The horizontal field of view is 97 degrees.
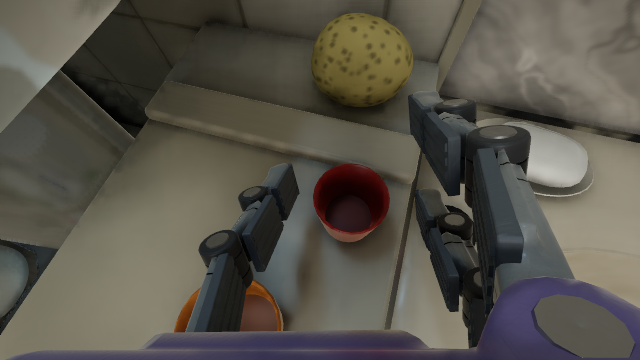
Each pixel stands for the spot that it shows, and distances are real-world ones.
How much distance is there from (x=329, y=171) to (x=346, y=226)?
4.8cm

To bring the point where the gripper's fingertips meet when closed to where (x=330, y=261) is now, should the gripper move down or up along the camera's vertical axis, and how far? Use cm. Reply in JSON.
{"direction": "down", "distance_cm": 5.4}

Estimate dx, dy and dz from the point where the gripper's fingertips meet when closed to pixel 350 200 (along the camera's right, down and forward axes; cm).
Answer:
(0.8, 1.2, 7.2)

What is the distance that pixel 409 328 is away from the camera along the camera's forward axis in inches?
8.90

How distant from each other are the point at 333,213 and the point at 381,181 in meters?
0.050

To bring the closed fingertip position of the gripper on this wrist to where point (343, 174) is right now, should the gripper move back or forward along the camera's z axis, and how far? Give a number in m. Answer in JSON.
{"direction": "forward", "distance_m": 0.049}

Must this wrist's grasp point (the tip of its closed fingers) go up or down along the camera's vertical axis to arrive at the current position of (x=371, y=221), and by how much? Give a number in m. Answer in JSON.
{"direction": "down", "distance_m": 0.027}

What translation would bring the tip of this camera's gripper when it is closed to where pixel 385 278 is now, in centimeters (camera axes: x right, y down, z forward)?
(2.9, 6.4, 4.9)

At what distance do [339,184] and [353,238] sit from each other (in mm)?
40

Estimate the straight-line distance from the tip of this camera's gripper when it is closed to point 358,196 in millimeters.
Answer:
73

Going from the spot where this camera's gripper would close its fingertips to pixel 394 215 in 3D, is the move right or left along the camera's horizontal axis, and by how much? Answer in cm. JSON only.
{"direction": "right", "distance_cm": 4.0}

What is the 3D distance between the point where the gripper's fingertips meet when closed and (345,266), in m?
0.078

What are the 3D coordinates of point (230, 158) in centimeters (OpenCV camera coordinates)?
(-7.5, -1.8, 24.0)

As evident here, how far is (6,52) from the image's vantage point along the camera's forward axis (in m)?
0.121

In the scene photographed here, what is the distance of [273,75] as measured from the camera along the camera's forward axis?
0.945ft

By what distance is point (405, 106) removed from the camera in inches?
10.45

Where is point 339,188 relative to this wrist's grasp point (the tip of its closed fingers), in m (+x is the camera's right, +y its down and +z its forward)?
(-0.001, 0.003, 0.064)

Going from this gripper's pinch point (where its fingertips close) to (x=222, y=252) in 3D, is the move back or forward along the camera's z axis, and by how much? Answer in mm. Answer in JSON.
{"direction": "back", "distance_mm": 45}

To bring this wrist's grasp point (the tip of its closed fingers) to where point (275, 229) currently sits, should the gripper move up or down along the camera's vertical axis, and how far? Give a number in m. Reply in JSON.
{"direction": "down", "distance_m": 0.019}

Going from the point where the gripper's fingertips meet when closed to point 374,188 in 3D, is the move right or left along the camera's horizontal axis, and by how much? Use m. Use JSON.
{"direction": "right", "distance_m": 0.021}
